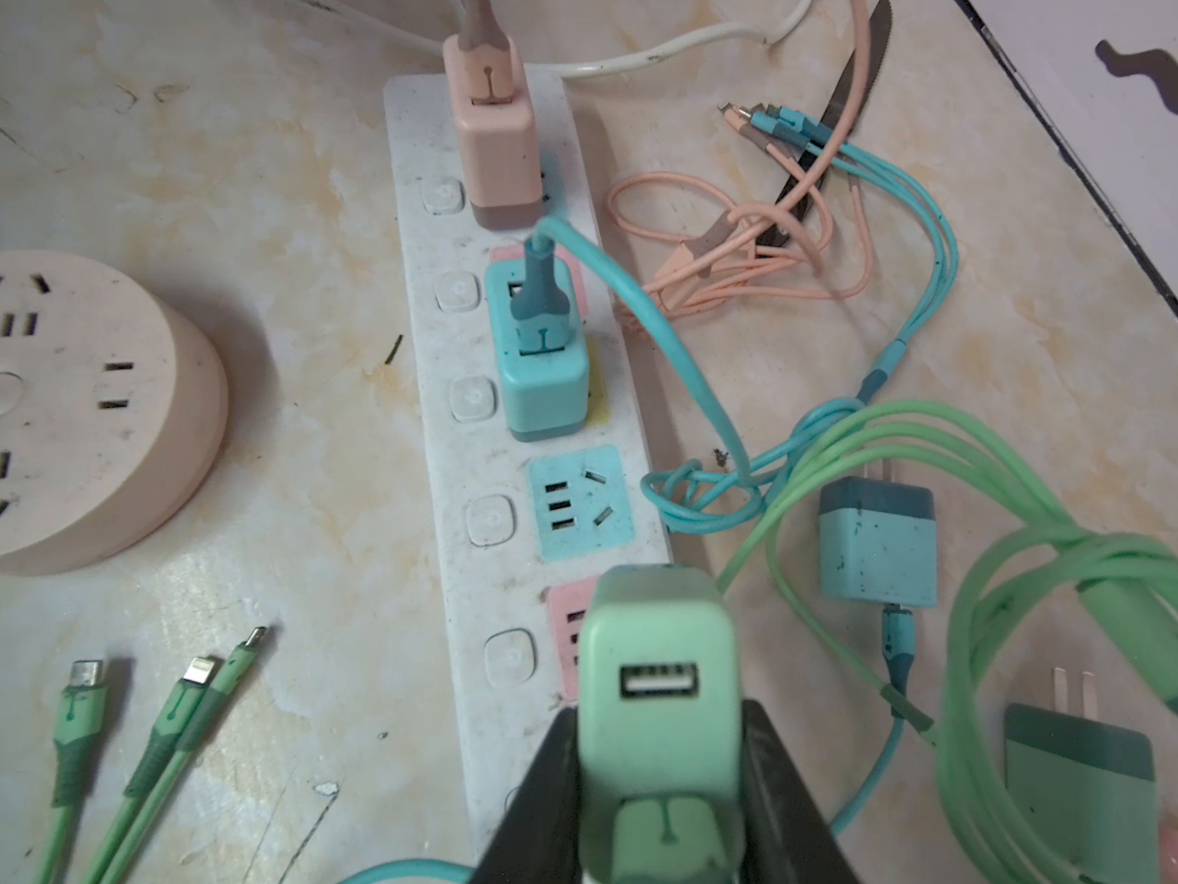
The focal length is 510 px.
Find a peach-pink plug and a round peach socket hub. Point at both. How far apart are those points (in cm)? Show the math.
Peach-pink plug: pixel (497, 134), depth: about 16.9 cm
Round peach socket hub: pixel (64, 413), depth: about 16.5 cm
Difference across the image: about 16.3 cm
Depth difference = 16.9 - 16.5 = 0.4 cm
Distance = sqrt(difference across the image^2 + depth difference^2) = sqrt(16.3^2 + 0.4^2) = 16.3 cm
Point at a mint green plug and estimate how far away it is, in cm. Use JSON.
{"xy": [1078, 787], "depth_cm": 18.4}
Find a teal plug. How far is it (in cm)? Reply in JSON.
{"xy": [543, 382], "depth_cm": 14.6}
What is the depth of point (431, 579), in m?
0.196
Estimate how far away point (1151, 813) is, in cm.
18.0
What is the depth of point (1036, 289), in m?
0.289
